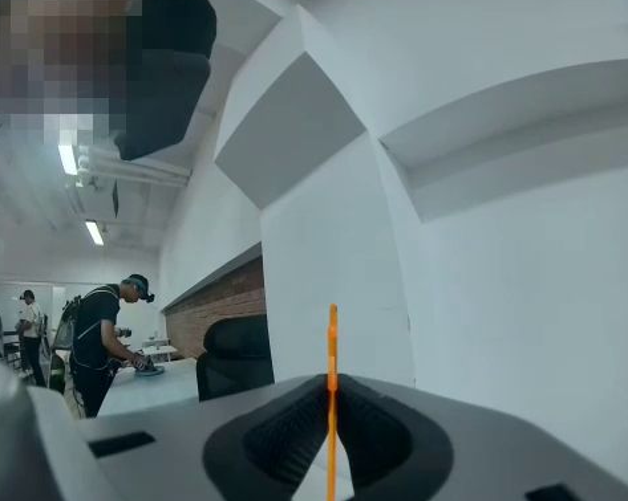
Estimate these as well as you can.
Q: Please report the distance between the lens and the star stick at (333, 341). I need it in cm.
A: 11.3
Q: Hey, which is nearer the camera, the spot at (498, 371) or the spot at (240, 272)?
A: spot at (498, 371)
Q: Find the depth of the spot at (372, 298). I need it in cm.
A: 30.4
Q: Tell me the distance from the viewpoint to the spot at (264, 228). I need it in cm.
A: 59.5
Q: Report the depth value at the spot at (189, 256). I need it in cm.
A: 162.9
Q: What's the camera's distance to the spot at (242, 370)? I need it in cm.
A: 67.2
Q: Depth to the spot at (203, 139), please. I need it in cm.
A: 201.1
